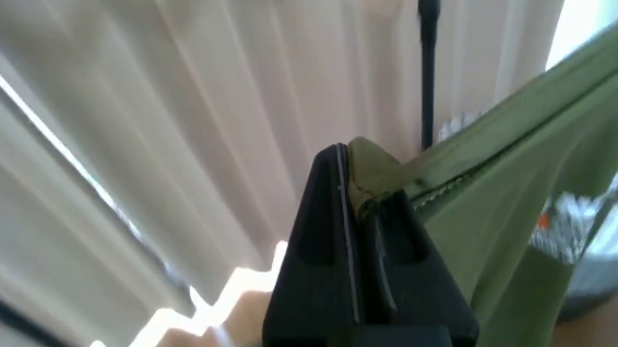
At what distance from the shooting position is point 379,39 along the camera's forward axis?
84.9 cm

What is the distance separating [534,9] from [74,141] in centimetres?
124.5

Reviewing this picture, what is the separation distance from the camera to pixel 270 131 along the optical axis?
2.817 feet

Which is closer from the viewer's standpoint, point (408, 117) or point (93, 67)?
point (93, 67)

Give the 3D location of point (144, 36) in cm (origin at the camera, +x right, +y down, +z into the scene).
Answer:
(-29.7, -24.8, 64.4)

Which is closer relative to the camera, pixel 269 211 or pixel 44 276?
pixel 44 276

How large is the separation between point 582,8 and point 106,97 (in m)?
1.305

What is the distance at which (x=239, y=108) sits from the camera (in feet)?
2.656

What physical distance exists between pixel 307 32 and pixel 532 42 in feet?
2.605

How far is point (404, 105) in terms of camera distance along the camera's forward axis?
995 millimetres

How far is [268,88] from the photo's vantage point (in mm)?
799

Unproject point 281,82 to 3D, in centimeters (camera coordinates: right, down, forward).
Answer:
(-6.4, -20.9, 81.1)

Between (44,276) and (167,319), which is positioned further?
(167,319)

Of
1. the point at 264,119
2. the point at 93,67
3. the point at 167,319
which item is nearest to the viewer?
the point at 93,67

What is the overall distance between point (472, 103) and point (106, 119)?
1.017 meters

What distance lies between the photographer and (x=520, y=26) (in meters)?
1.040

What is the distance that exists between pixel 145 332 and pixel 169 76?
2.577 feet

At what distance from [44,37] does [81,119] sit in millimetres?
149

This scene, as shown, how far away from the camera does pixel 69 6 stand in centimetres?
57.9

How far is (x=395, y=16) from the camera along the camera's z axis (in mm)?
830

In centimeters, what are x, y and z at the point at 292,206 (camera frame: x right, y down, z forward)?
(-5.1, 9.7, 104.6)

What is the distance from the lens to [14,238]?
2.432 ft

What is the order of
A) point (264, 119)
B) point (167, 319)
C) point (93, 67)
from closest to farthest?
point (93, 67)
point (264, 119)
point (167, 319)
